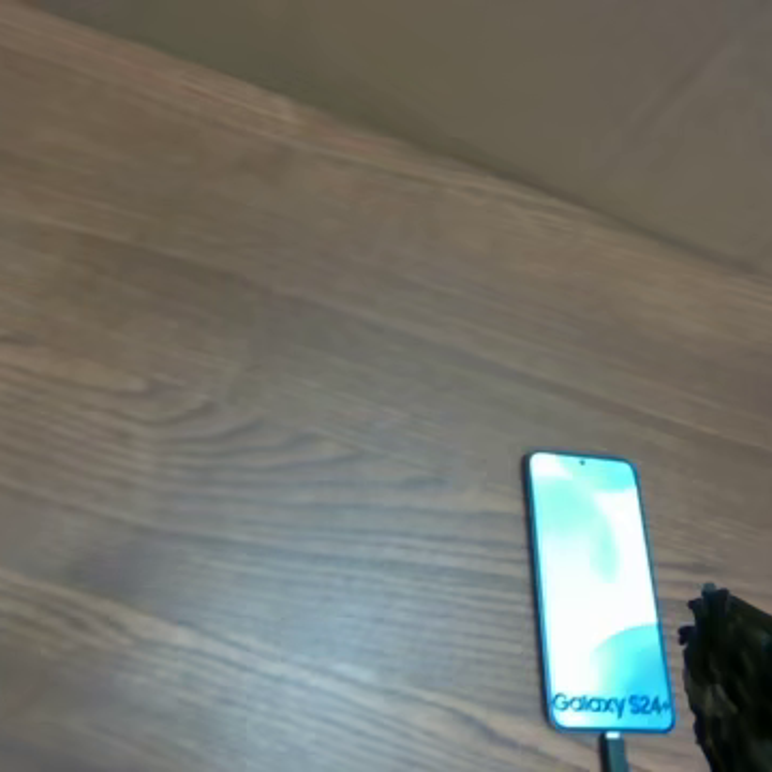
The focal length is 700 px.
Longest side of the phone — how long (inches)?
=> 6.2
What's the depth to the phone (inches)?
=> 15.1
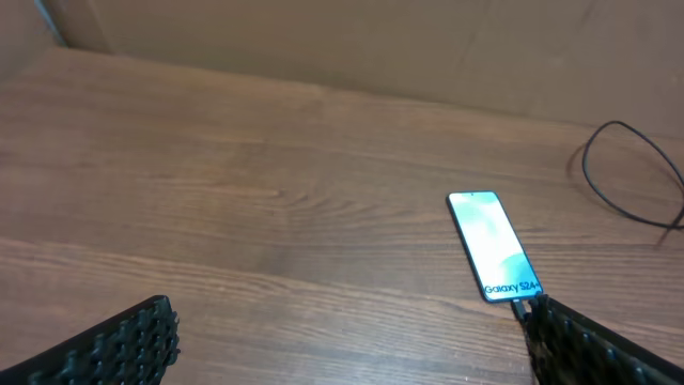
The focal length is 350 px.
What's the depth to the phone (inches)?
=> 17.2
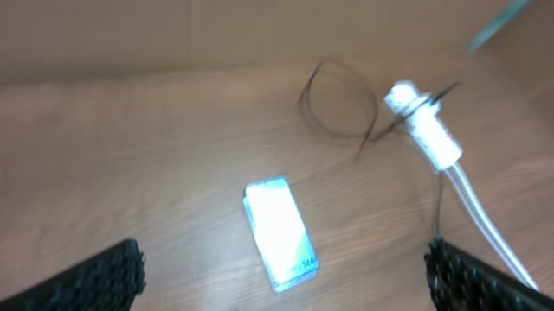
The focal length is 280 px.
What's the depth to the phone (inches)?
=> 17.1
